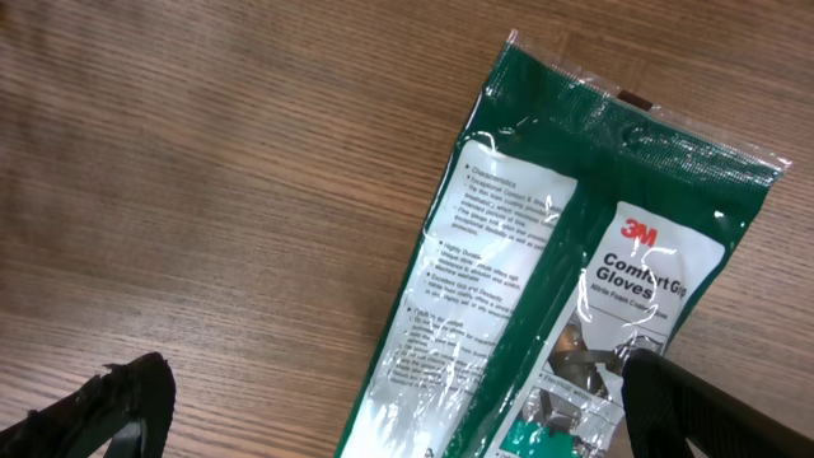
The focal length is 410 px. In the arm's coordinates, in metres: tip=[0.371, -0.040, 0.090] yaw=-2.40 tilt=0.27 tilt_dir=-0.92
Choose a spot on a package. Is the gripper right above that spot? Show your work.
Package: pixel (594, 209)
Going straight down, the gripper lands at: (401, 261)
Gap right in the picture ≈ 0.082 m
Gap up in the picture ≈ 0.026 m
Picture right, in the arm's axes = (cos(yaw), sin(yaw)) = (cos(-2.40), sin(-2.40)) = (-0.737, -0.675)
Picture up, in the arm's axes = (-sin(yaw), cos(yaw)) = (0.675, -0.737)
Move = gap right × picture right + gap up × picture up = 0.082 × (-0.737, -0.675) + 0.026 × (0.675, -0.737) = (-0.043, -0.075) m
Goal = tip + move = (0.371, -0.040) + (-0.043, -0.075) = (0.328, -0.115) m
Length of the move = √((-0.043)² + (-0.075)²) = 0.086 m
Lined up (within 0.02 m)? 0.086 ≥ 0.02, so no
